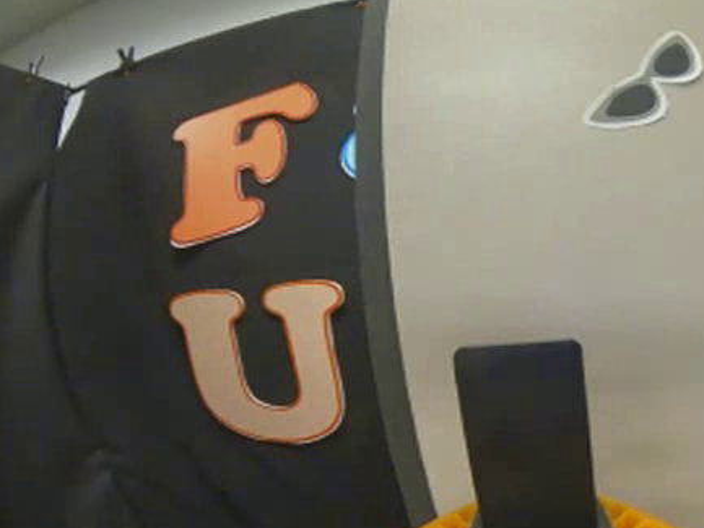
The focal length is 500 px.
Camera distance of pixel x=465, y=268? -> about 15.2 cm
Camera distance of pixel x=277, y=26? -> about 82.4 cm
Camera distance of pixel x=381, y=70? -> about 17.1 cm
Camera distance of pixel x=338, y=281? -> about 74.3 cm
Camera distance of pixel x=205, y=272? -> about 78.7 cm
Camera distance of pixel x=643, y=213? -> about 13.4 cm
